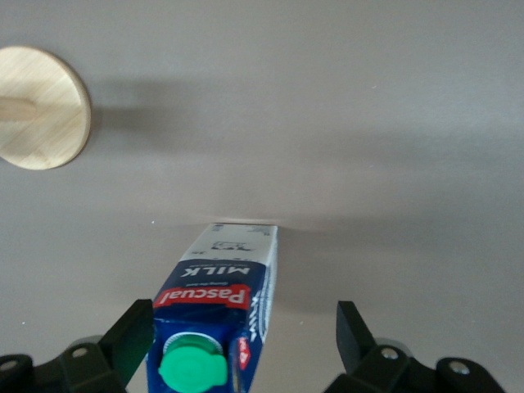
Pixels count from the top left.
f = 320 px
The three-part move needed to put the fingertips on the green cap is 3 centimeters to the left, 2 centimeters down and 0 centimeters back.
